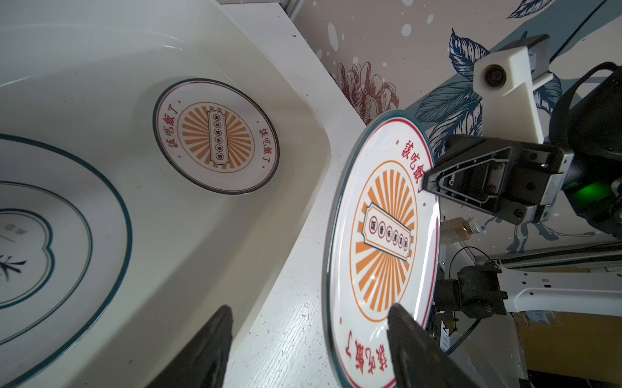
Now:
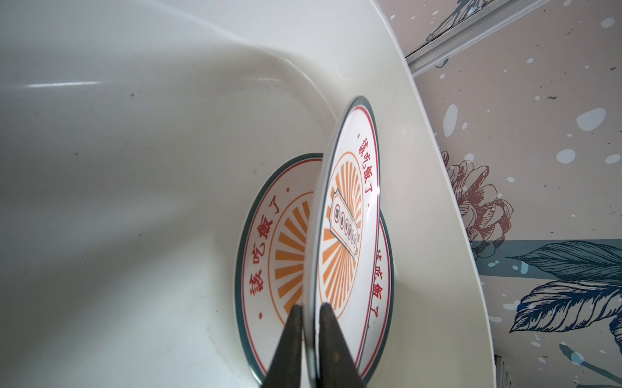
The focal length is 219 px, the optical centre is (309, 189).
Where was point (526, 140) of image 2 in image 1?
[381, 29]
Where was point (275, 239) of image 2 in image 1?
[180, 126]
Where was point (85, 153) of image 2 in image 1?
[67, 98]
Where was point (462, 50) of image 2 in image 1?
out of view
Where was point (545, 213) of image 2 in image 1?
[412, 79]
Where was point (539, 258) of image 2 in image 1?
[422, 114]
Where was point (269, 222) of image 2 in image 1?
[172, 118]
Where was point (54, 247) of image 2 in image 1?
[72, 133]
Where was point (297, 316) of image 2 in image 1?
on the gripper
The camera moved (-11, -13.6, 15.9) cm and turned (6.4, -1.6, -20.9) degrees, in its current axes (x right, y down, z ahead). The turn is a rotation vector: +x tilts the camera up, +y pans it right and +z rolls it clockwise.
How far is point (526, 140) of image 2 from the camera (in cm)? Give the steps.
Match in image 1: (381, 29)
Lens distortion: small, but non-square pixels can throw off triangulation
Depth ≈ 42.4 cm
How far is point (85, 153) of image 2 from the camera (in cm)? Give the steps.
Match in image 1: (67, 98)
Lens distortion: small
Corrected for the turn = (67, 98) rotated by (-6.4, 1.6, 20.9) degrees = (133, 56)
Parallax in y = 56 − 153 = -97 px
Pixels from centre = 56 − 189 = -133 px
Depth = (focal length × move down − pixels from centre × move ahead) / parallax = (219 × (-13.6) − (-133) × 15.9) / (-97) = (-2978.4 − (-2114.7)) / (-97) = -863.7 / (-97) = 8.9 cm
